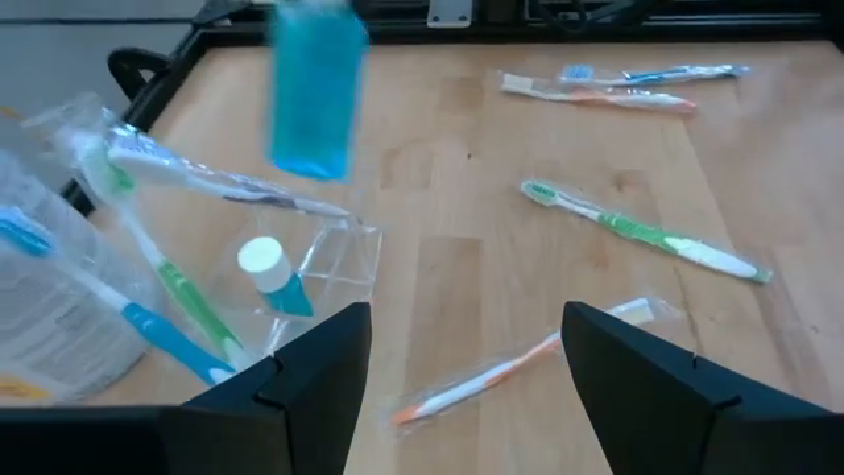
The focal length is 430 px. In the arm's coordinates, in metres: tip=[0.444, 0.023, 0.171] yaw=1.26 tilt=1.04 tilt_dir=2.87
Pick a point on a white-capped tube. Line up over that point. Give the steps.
White-capped tube: at (268, 269)
Spot straight below the gripper: (462, 467)
Gap right in the picture ≈ -0.093 m
Gap up in the picture ≈ 0.069 m
Picture right, in the arm's axes = (cos(yaw), sin(yaw)) = (cos(1.26), sin(1.26)) = (0.306, 0.952)
Picture up, in the arm's axes = (-sin(yaw), cos(yaw)) = (-0.952, 0.306)
Move = gap right · picture right + gap up · picture up = -0.093 · (0.306, 0.952) + 0.069 · (-0.952, 0.306) = (-0.094, -0.067) m
Goal = tip + move = (0.444, 0.023) + (-0.094, -0.067) = (0.350, -0.044) m
Length of the move = √((-0.094)² + (-0.067)²) = 0.115 m
Lined up before the move (within 0.02 m)? 0.115 ≥ 0.02, so no
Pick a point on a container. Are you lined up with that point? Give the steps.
Container: at (317, 269)
Spot straight below the gripper: (462, 467)
Gap right in the picture ≈ -0.104 m
Gap up in the picture ≈ 0.136 m
Picture right, in the arm's axes = (cos(yaw), sin(yaw)) = (cos(1.26), sin(1.26)) = (0.306, 0.952)
Picture up, in the arm's axes = (-sin(yaw), cos(yaw)) = (-0.952, 0.306)
Move = gap right · picture right + gap up · picture up = -0.104 · (0.306, 0.952) + 0.136 · (-0.952, 0.306) = (-0.161, -0.057) m
Goal = tip + move = (0.444, 0.023) + (-0.161, -0.057) = (0.283, -0.034) m
Length of the move = √((-0.161)² + (-0.057)²) = 0.171 m
Lined up (within 0.02 m)? 0.171 ≥ 0.02, so no
